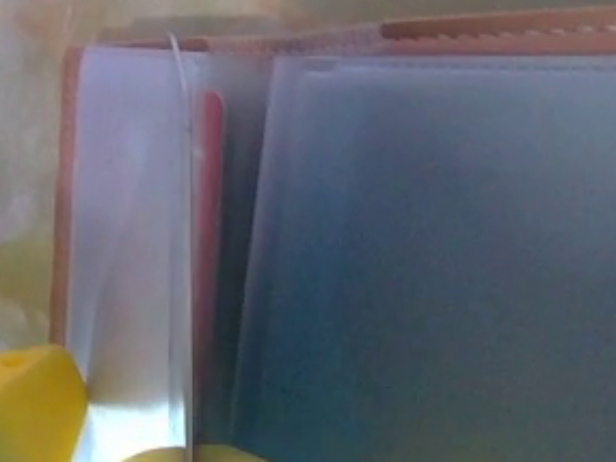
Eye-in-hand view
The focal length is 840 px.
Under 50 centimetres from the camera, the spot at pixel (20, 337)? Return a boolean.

True

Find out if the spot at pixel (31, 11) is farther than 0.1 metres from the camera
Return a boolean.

True

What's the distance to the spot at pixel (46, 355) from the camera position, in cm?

The camera is 16.3 centimetres from the spot at pixel (46, 355).

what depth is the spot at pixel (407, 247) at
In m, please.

Its depth is about 0.108 metres.

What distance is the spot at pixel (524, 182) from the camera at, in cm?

Roughly 9.6 centimetres.

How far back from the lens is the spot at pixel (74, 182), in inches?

I'd say 7.3 inches.

